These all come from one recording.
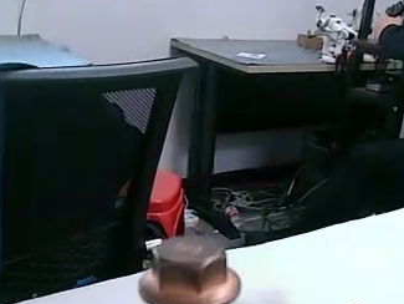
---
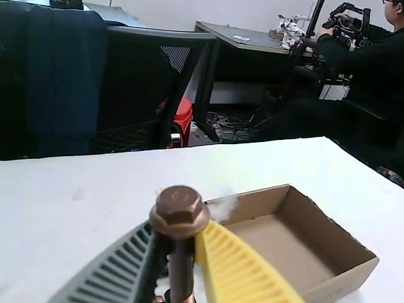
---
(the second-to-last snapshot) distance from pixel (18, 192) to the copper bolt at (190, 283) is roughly 61 centimeters
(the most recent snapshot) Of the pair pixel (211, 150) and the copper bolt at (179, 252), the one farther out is pixel (211, 150).
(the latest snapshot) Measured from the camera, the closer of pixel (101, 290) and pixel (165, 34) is pixel (101, 290).
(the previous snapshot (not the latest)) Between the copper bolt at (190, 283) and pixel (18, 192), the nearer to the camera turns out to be the copper bolt at (190, 283).
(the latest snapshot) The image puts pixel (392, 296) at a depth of 44 centimeters.
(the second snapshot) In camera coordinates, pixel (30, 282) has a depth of 34 centimeters.
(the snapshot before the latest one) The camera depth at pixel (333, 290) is 62 centimeters.
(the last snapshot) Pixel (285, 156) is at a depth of 73 centimeters.
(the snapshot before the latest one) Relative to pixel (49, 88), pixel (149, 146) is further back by 20 centimeters.
